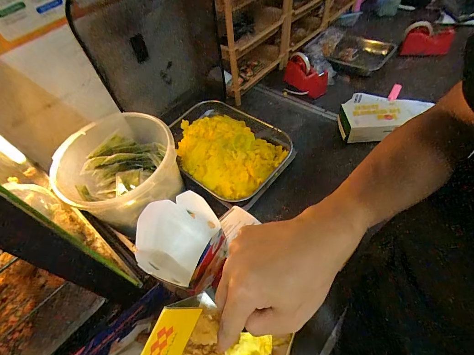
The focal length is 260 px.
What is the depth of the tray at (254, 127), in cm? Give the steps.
Endpoints: (182, 114), (273, 181)
Real size ≈ 32.6 cm
Size in pixels = √((273 - 182)² + (181 - 114)²) = 113 px
Distance from the camera = focal length · real size / size in pixels = 260 · 32.6 / 113 = 75.0 cm
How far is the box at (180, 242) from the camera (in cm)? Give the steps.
Endpoints: (190, 190), (190, 294)
Real size ≈ 17.5 cm
Size in pixels = 294 - 190 = 104 px
Distance from the camera = focal length · real size / size in pixels = 260 · 17.5 / 104 = 43.8 cm
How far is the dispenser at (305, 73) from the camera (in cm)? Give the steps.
Endpoints: (301, 52), (301, 95)
Real size ≈ 14.8 cm
Size in pixels = 95 - 52 = 43 px
Distance from the camera = focal length · real size / size in pixels = 260 · 14.8 / 43 = 89.5 cm
